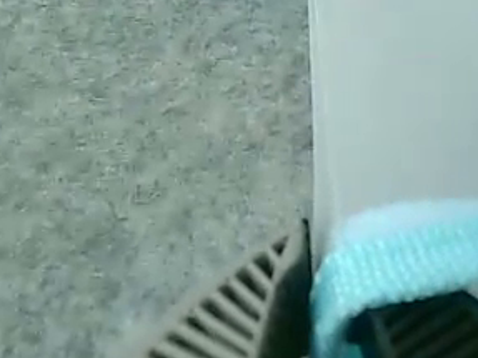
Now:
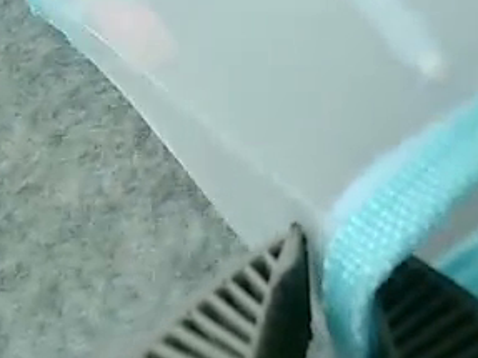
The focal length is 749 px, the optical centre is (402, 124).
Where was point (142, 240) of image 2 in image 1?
[278, 183]
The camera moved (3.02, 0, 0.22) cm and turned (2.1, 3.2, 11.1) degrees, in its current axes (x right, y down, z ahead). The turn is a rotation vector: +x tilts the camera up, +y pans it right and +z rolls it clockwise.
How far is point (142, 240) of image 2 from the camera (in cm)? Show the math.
Match in image 1: (278, 183)
Lens distortion: small
With the camera's turn undone = (278, 183) rotated by (-2.1, -3.2, -11.1) degrees = (251, 239)
Shift in x = 251 - 142 = 109 px
Pixels from centre = 251 - 402 = -151 px
Depth = (focal length * move right - pixels from centre * move ahead) / shift = (749 * 3.02 - (-151) * 0.22) / 109 = (2261.98 - (-33.22)) / 109 = 2295.2 / 109 = 21.1 cm
